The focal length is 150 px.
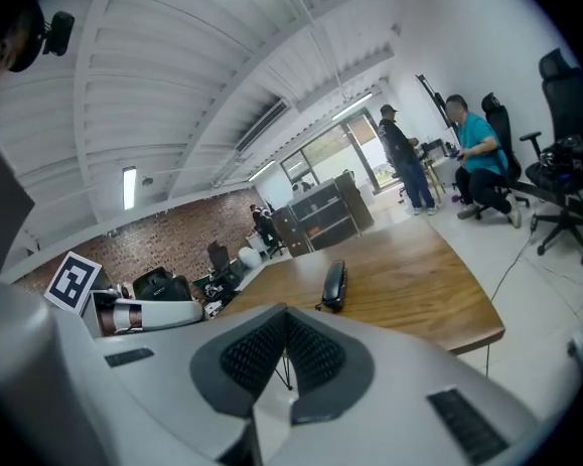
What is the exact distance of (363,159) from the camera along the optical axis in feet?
12.696

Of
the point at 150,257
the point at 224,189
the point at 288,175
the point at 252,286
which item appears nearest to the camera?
the point at 252,286

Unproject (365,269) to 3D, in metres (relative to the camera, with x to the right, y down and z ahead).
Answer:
(0.237, 0.118, 0.461)

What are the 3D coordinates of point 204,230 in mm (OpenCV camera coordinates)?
(-2166, -40, 3466)

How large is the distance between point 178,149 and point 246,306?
2753mm

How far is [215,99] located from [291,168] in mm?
3523

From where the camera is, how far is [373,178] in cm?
395.0

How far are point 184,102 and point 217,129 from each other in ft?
2.899

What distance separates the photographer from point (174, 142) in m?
1.765

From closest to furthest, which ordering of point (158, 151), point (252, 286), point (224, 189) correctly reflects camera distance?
1. point (252, 286)
2. point (158, 151)
3. point (224, 189)

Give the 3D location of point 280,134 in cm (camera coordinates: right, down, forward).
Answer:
(-27.1, -257.5, 351.4)

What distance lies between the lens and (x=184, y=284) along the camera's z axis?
1021 mm

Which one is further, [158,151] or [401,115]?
[401,115]

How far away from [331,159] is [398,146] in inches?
116.87

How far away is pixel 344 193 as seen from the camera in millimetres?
1973

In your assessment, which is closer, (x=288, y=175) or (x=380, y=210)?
(x=380, y=210)

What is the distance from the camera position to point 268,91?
183.5 cm

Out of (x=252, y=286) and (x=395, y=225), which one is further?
(x=252, y=286)

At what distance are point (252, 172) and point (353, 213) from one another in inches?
155.21

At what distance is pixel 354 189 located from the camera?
6.490ft

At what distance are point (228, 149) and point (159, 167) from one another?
145.3 cm

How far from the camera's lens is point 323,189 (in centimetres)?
201.8

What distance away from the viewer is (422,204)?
5.885 feet
